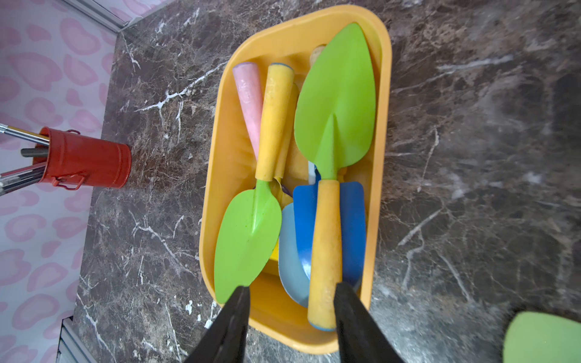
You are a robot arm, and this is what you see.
Operator: Depth reading at the shovel near [336, 103], in cm?
Robot: 16.3 centimeters
Operator: Depth reading at the yellow-orange storage box near [214, 157], in cm?
Robot: 21.2 centimeters
Operator: Depth reading at pixel [352, 244], in cm?
Robot: 16.5 centimeters
